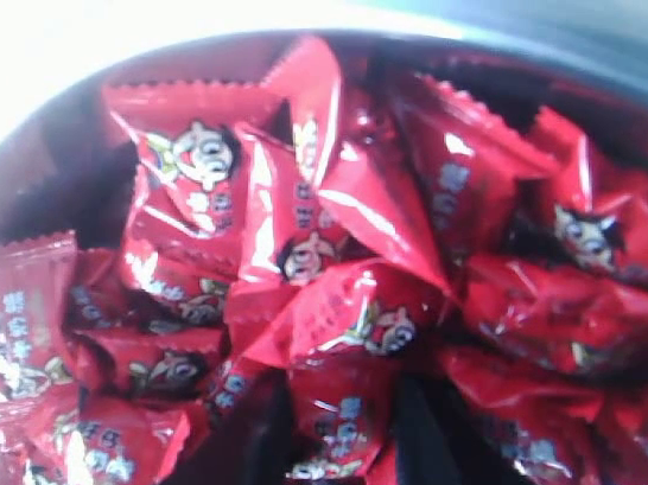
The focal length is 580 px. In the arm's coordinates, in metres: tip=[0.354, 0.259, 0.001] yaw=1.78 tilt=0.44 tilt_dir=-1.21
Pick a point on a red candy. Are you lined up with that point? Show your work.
Red candy: pixel (576, 323)
Spot straight below the gripper: (342, 414)
Error right in the image: about 0.039 m
Error up in the image: about 0.033 m
Image right, in the arm's axes = (cos(yaw), sin(yaw)) = (cos(1.78), sin(1.78)) = (-0.208, 0.978)
Image up, in the arm's axes = (-sin(yaw), cos(yaw)) = (-0.978, -0.208)
Move = error right * image right + error up * image up = 0.039 * (-0.208, 0.978) + 0.033 * (-0.978, -0.208) = (-0.040, 0.031) m
Target = tip + move = (0.354, 0.259) + (-0.040, 0.031) = (0.314, 0.290) m
Length of the move = sqrt((-0.040)^2 + 0.031^2) = 0.051 m
Lined up (within 0.02 m)? 0.051 >= 0.02, so no
